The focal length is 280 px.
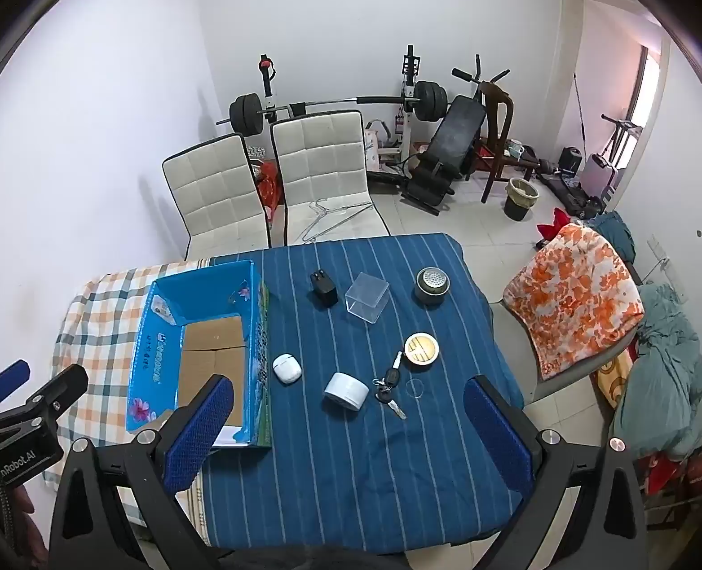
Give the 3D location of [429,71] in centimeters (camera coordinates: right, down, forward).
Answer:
(61.4, -167.8, 161.5)

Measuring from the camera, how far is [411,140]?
2114 mm

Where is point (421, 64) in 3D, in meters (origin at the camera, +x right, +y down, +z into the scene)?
(0.540, -1.704, 1.571)

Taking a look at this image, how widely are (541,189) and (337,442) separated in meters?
2.799

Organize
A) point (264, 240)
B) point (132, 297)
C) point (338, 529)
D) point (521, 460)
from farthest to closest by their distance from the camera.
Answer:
1. point (264, 240)
2. point (132, 297)
3. point (338, 529)
4. point (521, 460)

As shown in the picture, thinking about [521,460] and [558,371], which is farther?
[558,371]

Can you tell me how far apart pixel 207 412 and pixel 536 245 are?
2.128m

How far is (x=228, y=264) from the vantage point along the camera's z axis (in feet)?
1.644

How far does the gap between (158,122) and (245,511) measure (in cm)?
163.2

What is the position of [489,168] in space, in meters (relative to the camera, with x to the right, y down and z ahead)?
(1.031, -0.881, 1.744)

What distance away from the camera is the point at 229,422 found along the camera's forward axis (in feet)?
1.387

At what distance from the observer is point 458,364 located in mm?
484

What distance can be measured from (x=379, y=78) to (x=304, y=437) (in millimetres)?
2299

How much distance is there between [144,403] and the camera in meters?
0.369

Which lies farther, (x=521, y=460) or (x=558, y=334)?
(x=558, y=334)

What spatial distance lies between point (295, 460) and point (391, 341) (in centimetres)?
28.3

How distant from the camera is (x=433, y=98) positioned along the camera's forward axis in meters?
1.490

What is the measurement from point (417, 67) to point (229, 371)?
2062mm

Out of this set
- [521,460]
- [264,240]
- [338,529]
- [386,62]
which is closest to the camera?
[521,460]

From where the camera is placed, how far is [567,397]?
104.3 cm

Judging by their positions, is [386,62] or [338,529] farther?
[386,62]

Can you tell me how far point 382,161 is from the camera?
218.0cm

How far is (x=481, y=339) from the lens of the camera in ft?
1.674
